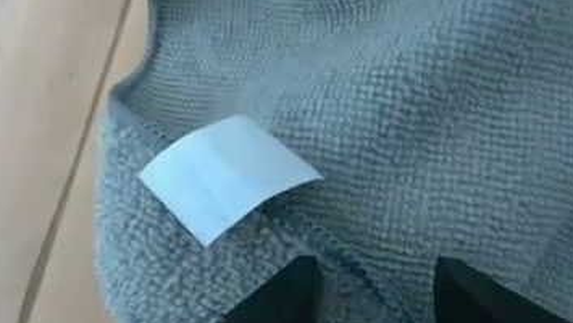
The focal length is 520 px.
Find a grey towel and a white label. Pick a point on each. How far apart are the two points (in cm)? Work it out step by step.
Grey towel: pixel (455, 102), depth: about 12.4 cm
White label: pixel (225, 175), depth: about 11.6 cm
Difference in the image plane: about 5.6 cm
Depth difference = 12.4 - 11.6 = 0.8 cm
Distance = sqrt(difference in the image plane^2 + depth difference^2) = sqrt(5.6^2 + 0.8^2) = 5.7 cm
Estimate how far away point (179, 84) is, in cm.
15.2
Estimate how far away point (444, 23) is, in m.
0.127
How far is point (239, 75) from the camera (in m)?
0.148
